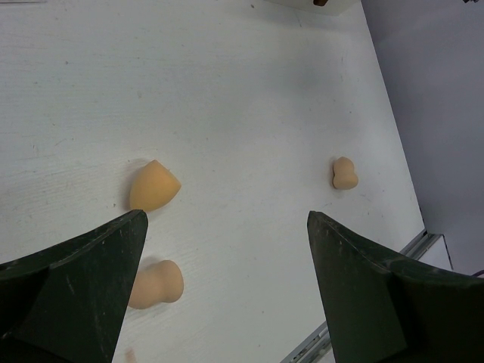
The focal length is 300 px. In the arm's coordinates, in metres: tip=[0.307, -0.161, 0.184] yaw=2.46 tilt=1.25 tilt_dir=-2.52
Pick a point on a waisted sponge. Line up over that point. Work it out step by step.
Waisted sponge: pixel (155, 283)
Going straight down, the gripper lands at: (119, 239)
Error right in the picture ≈ 0.025 m
Error up in the picture ≈ -0.039 m
Picture right, in the arm's axes = (cos(yaw), sin(yaw)) = (cos(2.46), sin(2.46)) = (-0.777, 0.630)
Picture up, in the arm's axes = (-sin(yaw), cos(yaw)) = (-0.630, -0.777)
Move = error right × picture right + error up × picture up = 0.025 × (-0.777, 0.630) + (-0.039) × (-0.630, -0.777) = (0.005, 0.046) m
New position = tip + move = (0.307, -0.161) + (0.005, 0.046) = (0.312, -0.115) m
Distance to move = √(0.005² + 0.046²) = 0.046 m
Lined up before the move (within 0.02 m)? 0.046 ≥ 0.02, so no
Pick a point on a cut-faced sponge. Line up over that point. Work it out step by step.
Cut-faced sponge: pixel (153, 185)
Going straight down, the gripper lands at: (119, 239)
Error right in the picture ≈ 0.014 m
Error up in the picture ≈ 0.046 m
Picture right, in the arm's axes = (cos(yaw), sin(yaw)) = (cos(2.46), sin(2.46)) = (-0.777, 0.630)
Picture up, in the arm's axes = (-sin(yaw), cos(yaw)) = (-0.630, -0.777)
Move = error right × picture right + error up × picture up = 0.014 × (-0.777, 0.630) + 0.046 × (-0.630, -0.777) = (-0.040, -0.027) m
New position = tip + move = (0.307, -0.161) + (-0.040, -0.027) = (0.267, -0.188) m
Distance to move = √((-0.040)² + (-0.027)²) = 0.048 m
Lined up before the move (within 0.02 m)? 0.048 ≥ 0.02, so no
